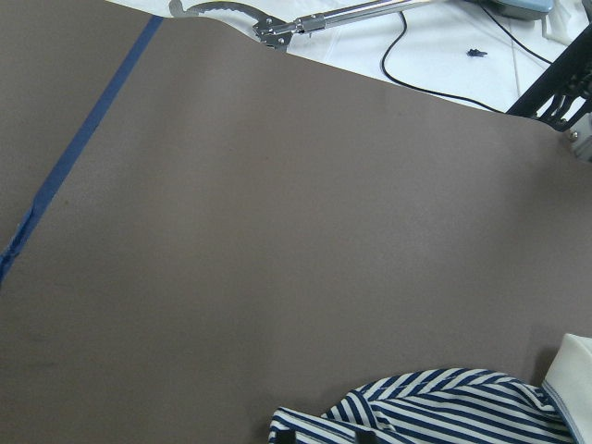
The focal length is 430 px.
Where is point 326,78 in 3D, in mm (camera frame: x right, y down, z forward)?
(25, -122, 358)

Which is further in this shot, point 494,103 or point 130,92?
point 494,103

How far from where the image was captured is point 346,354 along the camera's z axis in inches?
9.59

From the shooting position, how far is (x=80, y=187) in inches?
10.51

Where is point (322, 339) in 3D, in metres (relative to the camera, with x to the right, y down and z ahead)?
(0.015, 0.065, 0.246)

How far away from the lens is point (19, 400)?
0.205 m

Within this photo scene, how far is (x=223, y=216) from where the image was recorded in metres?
0.275

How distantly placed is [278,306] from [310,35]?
1.329 feet

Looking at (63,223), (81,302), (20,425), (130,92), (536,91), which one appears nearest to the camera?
(20,425)

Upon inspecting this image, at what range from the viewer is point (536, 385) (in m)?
0.261

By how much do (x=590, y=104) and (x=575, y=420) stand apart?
12.93 inches

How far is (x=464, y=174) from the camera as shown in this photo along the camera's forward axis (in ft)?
1.094

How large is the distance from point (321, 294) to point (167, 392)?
10.0 cm

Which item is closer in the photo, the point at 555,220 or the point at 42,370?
the point at 42,370

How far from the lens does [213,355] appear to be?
0.758 ft

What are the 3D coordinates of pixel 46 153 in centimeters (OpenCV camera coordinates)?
(-16.0, -4.6, 27.5)

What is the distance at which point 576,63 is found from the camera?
41.5 centimetres

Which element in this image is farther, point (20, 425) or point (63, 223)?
point (63, 223)

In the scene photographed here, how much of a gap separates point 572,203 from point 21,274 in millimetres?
385

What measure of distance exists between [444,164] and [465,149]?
0.028 meters

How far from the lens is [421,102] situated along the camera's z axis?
0.365m

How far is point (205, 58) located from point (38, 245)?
190 millimetres

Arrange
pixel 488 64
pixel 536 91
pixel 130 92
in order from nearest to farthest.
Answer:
pixel 130 92
pixel 536 91
pixel 488 64
